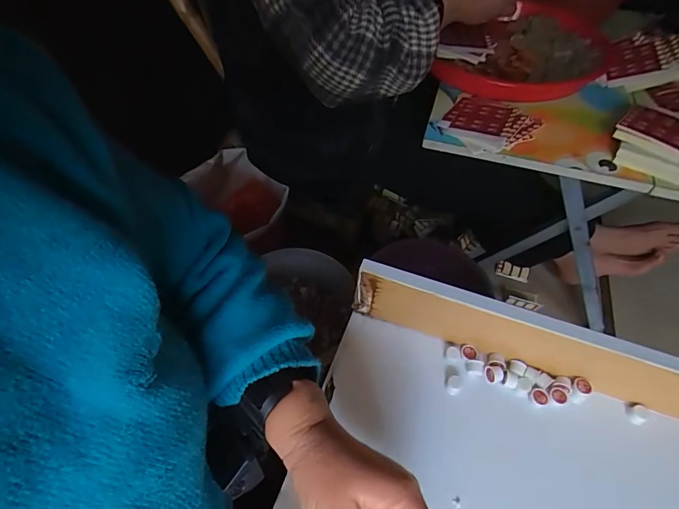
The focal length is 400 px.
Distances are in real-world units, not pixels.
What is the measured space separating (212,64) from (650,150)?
0.688m

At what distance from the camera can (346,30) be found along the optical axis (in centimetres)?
50.5

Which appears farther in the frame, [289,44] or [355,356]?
[289,44]

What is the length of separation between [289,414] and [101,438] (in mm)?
117

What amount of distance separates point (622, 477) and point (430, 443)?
0.570 ft

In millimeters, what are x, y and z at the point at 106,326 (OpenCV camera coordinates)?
(-108, 33, 184)

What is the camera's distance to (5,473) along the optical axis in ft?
0.494

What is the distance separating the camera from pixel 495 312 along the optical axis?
0.365 m

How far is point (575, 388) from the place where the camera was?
1.272 ft

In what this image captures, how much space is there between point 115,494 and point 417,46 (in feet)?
1.919

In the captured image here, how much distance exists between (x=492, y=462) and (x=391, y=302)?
0.185 meters

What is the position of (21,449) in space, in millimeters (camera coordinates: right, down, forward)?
(-126, 77, 157)

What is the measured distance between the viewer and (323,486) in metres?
0.238

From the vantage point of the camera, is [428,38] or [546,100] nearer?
[428,38]

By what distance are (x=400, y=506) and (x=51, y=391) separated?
19.2cm

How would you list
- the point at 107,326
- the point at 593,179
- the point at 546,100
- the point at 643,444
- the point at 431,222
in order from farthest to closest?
1. the point at 431,222
2. the point at 546,100
3. the point at 593,179
4. the point at 643,444
5. the point at 107,326

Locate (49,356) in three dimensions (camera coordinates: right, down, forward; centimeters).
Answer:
(-12.5, 4.4, 17.0)

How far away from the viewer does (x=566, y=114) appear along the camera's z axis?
23.77 inches

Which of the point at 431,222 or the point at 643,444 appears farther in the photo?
the point at 431,222

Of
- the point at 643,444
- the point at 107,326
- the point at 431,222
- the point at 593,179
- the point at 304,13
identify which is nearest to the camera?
the point at 107,326

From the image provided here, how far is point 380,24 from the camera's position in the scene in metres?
0.507

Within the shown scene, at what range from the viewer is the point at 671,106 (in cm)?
61.7

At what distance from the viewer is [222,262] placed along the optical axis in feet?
1.021
